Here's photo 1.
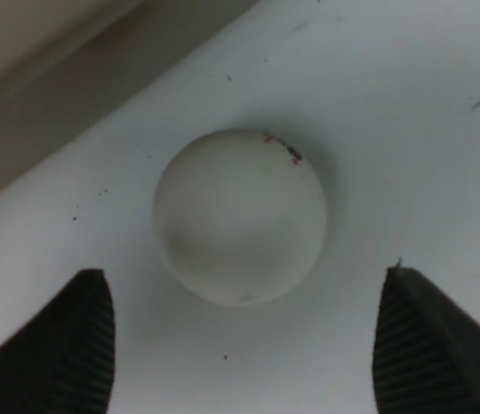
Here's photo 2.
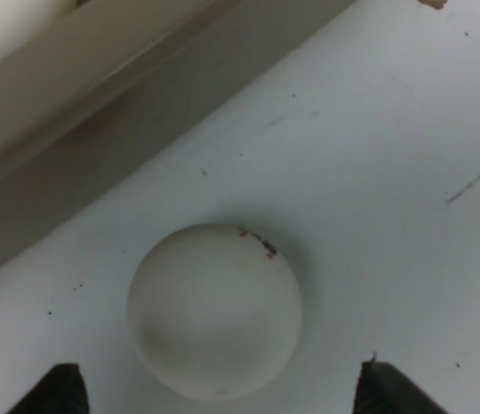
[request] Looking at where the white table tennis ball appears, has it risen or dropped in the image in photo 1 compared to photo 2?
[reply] risen
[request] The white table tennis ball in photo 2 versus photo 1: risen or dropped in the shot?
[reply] dropped
